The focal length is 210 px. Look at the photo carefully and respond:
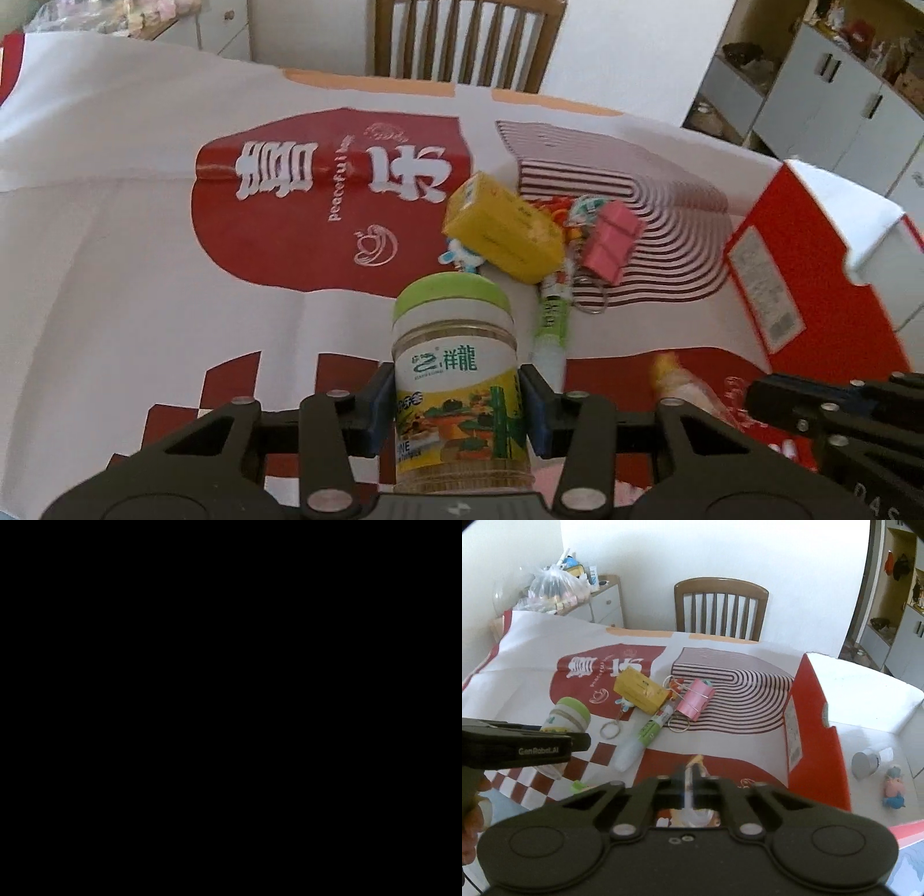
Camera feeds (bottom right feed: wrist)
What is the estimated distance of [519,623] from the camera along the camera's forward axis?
1.628ft

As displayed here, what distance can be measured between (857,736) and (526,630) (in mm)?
887

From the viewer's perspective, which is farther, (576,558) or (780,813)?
(576,558)

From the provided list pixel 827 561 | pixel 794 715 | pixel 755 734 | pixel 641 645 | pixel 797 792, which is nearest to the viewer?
pixel 797 792

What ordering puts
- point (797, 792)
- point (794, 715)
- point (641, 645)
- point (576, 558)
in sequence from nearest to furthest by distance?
point (797, 792)
point (794, 715)
point (641, 645)
point (576, 558)

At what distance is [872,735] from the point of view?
26.9 centimetres

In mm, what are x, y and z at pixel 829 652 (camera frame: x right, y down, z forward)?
(826, -387, 1033)

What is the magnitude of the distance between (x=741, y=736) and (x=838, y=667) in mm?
164

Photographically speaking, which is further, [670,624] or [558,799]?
[670,624]

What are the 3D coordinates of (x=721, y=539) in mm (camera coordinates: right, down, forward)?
(151, -816, 730)

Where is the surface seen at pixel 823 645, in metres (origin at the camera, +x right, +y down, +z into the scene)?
(0.774, -0.414, 1.017)

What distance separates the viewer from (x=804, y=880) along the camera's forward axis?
0.03 m

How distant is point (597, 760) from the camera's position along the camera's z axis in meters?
0.25

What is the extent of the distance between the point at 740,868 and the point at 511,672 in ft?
1.98

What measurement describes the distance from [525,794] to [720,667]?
35.0 centimetres

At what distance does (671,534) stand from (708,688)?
3.089ft

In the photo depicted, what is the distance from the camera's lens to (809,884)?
33 mm

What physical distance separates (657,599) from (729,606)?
0.38 m

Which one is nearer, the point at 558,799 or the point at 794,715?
the point at 558,799

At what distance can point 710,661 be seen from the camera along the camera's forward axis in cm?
38.2

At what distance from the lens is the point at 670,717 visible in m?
0.30

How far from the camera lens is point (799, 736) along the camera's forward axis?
22.1 cm

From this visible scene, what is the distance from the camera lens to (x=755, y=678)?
1.119 ft
